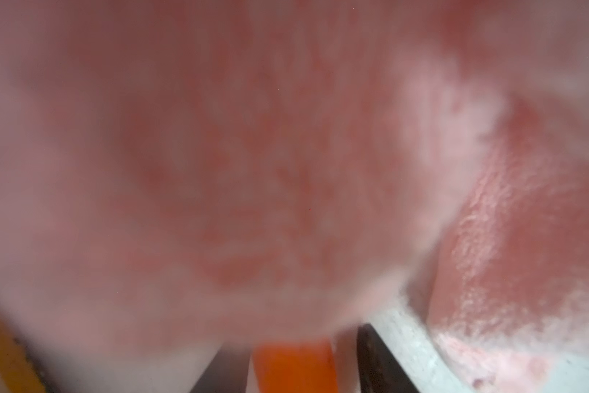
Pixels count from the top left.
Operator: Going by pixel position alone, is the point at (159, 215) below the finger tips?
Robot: No
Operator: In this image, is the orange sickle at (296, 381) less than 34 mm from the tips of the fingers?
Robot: Yes
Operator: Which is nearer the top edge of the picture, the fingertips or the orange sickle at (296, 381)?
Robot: The fingertips
